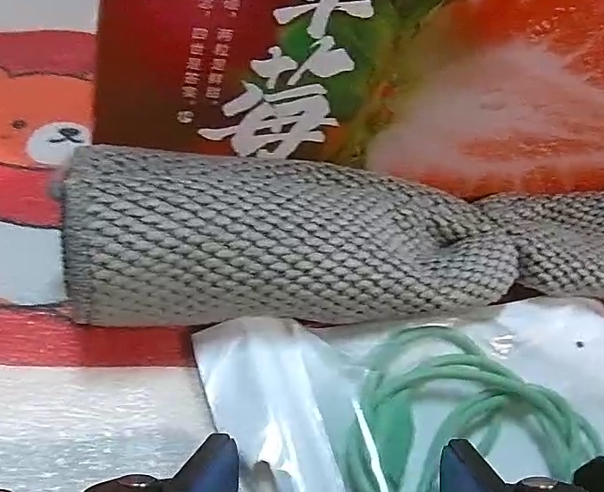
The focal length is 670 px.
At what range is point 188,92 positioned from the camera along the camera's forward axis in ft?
0.62

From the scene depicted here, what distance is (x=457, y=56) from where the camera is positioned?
0.19m

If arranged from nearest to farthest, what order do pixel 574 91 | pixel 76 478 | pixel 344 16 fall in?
pixel 76 478, pixel 344 16, pixel 574 91

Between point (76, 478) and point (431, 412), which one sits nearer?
point (76, 478)

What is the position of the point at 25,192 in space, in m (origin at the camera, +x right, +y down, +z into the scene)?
(-0.093, -0.019, 0.213)

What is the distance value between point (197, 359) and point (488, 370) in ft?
0.29

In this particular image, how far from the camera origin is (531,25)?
18.8 cm

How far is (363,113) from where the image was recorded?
20.6 cm

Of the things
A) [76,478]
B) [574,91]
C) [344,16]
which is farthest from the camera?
[574,91]

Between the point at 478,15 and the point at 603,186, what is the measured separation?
0.10 metres

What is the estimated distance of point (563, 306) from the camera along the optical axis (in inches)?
8.85

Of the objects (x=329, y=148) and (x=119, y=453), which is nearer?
(x=119, y=453)

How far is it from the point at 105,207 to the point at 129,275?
0.02 meters

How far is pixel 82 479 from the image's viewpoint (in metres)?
0.15

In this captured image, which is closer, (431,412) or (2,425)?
(2,425)

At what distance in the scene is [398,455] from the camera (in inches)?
6.79

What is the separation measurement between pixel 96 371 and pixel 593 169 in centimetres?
19.2

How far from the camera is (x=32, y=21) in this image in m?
0.29

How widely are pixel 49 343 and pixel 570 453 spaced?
0.15 m

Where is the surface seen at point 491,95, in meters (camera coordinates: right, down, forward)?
(0.061, -0.049, 0.207)

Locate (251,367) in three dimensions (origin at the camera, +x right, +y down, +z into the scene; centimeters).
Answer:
(-1.4, 3.2, 17.7)

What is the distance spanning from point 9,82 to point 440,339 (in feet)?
0.64

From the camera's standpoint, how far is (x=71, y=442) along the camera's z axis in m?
0.16
